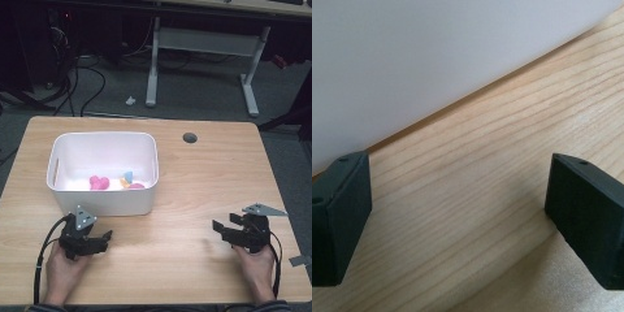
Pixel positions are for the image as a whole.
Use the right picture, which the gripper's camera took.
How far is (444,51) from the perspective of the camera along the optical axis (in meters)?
0.092

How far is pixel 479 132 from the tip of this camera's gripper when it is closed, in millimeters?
23

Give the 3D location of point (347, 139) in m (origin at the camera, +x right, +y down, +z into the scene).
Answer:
(-0.038, -0.005, 0.086)

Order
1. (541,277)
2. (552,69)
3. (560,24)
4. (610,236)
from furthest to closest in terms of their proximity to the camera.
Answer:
(552,69), (560,24), (541,277), (610,236)

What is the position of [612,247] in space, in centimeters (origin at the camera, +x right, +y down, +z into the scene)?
(3.3, 2.1, 6.9)

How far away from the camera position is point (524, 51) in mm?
125

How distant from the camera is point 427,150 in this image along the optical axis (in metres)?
0.116

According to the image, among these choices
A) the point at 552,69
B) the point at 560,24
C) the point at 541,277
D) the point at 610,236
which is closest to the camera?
the point at 610,236

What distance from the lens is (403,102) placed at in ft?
0.321

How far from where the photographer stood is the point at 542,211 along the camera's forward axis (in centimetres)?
10.9

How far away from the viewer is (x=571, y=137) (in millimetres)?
128

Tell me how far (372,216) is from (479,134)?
0.055m

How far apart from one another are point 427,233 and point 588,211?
2.06 inches

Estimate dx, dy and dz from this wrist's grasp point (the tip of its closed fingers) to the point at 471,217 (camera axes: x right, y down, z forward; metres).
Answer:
(0.006, 0.015, -0.010)

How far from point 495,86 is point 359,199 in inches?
3.45

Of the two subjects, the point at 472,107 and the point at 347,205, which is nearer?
the point at 347,205

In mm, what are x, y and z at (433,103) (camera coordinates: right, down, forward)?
(-14, -21, 110)

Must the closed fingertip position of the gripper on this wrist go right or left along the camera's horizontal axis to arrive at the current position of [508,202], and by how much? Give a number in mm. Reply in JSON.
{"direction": "right", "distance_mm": 20}

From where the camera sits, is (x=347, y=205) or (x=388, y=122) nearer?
(x=347, y=205)

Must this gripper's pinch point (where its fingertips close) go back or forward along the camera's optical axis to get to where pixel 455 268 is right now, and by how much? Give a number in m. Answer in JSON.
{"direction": "back", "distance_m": 0.019}

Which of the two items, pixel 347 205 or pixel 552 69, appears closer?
pixel 347 205

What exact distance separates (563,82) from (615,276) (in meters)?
0.099

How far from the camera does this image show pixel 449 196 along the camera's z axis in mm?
107

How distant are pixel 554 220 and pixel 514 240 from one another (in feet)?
0.051

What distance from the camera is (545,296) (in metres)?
0.094

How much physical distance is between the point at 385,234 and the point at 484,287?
0.038 meters

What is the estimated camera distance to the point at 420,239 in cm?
9.8
